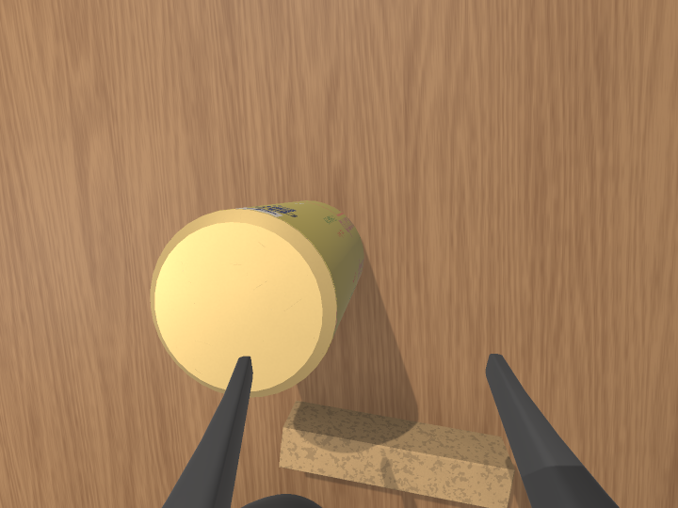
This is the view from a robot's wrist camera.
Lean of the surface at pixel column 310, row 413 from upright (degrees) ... 0 deg
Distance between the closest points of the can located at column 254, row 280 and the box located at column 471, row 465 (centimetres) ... 6.1 cm
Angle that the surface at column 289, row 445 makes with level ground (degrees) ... 0 deg
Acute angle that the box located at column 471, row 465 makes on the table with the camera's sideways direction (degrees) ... 7 deg
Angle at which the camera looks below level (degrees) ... 79 deg
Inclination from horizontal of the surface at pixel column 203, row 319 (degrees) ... 0 deg
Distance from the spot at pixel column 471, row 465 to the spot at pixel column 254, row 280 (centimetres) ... 17.1 cm
